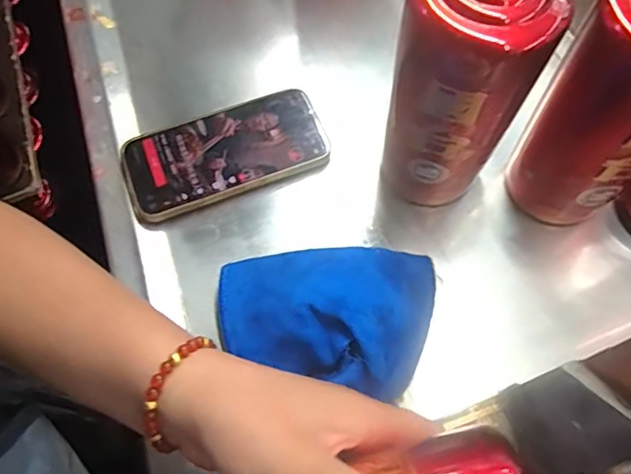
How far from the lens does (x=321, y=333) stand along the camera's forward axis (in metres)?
0.304

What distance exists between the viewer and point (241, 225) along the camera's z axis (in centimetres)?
39.5

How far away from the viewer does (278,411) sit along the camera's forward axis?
21.8 centimetres

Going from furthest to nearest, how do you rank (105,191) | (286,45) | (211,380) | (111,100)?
(286,45) > (111,100) > (105,191) > (211,380)

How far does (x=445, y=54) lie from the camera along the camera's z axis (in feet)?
0.850

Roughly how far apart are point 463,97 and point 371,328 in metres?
0.138

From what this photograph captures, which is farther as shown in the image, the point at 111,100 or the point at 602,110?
the point at 111,100

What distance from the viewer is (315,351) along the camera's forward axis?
0.308 m

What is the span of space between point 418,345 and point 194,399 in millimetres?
155

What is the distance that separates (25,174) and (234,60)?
0.960 feet

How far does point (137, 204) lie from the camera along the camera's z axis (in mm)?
393

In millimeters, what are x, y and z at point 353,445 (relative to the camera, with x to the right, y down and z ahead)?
(17, 93, 230)

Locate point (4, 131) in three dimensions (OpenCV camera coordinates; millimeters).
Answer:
(-378, -128, 626)

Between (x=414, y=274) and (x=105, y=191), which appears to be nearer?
(x=414, y=274)

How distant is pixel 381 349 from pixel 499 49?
0.571ft

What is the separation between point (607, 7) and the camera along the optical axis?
0.880ft

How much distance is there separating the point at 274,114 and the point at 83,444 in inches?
11.19

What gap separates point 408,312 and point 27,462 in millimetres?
215

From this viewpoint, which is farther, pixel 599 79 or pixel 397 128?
pixel 397 128

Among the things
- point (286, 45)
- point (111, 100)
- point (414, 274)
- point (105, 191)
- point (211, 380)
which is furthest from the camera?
point (286, 45)

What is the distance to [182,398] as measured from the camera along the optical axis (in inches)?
8.93

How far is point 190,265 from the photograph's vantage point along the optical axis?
383 mm

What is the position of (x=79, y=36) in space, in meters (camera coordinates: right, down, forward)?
(-0.213, -0.181, 0.464)
